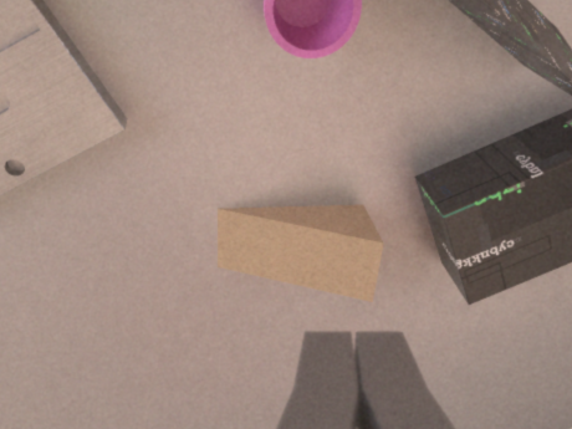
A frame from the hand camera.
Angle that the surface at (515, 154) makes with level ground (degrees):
90
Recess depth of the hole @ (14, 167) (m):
0.006
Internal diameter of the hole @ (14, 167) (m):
0.011
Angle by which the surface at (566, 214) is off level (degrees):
0
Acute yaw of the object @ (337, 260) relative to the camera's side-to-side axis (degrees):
4
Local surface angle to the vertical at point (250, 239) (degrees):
65
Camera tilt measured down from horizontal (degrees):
57
